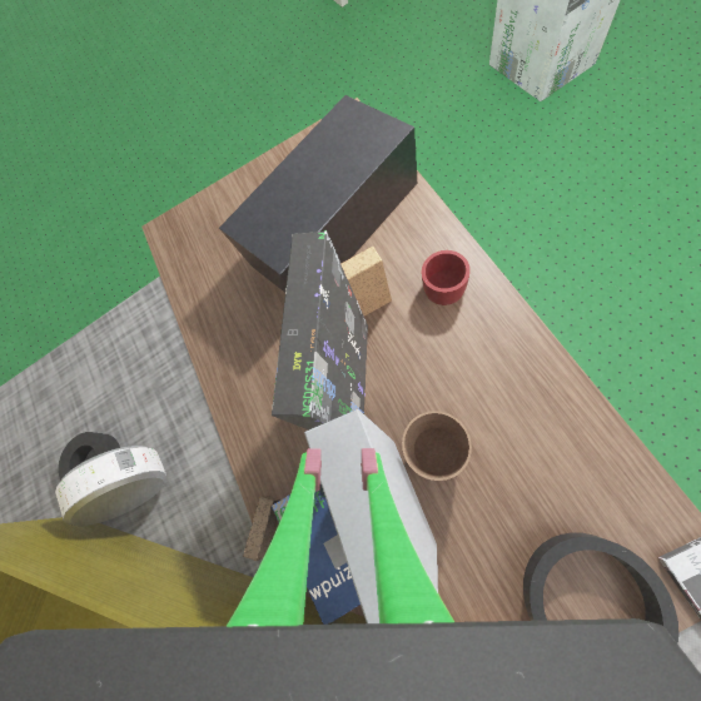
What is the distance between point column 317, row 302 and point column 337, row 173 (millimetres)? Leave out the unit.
203
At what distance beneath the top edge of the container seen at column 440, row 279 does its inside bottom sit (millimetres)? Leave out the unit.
30
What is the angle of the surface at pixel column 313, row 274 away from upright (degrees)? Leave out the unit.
90
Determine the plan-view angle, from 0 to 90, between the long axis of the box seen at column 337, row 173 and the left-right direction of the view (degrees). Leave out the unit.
49
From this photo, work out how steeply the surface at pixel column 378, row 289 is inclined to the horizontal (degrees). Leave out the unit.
90
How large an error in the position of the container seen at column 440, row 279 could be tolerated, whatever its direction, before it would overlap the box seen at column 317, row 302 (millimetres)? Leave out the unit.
67
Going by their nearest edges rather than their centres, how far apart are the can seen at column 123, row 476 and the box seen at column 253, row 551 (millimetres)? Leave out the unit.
101
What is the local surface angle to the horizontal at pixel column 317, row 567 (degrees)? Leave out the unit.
0
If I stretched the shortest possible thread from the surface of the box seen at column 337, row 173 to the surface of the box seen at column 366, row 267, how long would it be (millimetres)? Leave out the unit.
42
